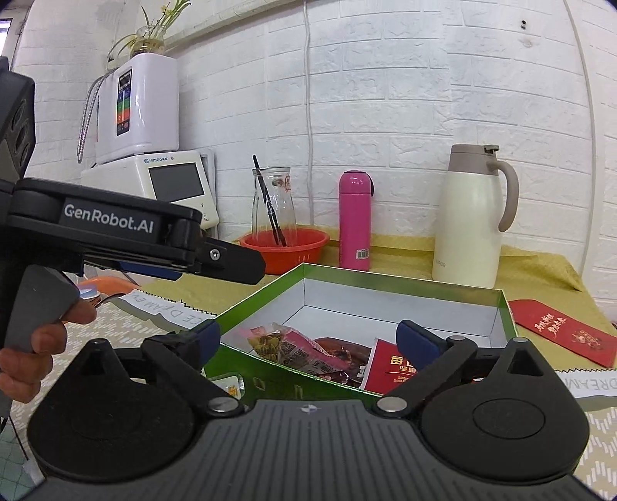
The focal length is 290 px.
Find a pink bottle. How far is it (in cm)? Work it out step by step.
Pixel: (356, 188)
Edges: (339, 220), (370, 220)
Apparent span = 370 - 339 = 31 px
Physical span ≈ 6.1 cm
Depth = focal length × physical span / apparent span = 290 × 6.1 / 31 = 57.1 cm
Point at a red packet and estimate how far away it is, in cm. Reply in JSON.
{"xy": [525, 313], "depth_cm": 34.6}
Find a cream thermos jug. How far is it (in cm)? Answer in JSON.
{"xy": [472, 218], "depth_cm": 42.2}
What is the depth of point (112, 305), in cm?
41.3
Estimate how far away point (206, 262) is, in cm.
12.1
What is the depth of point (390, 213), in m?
0.598
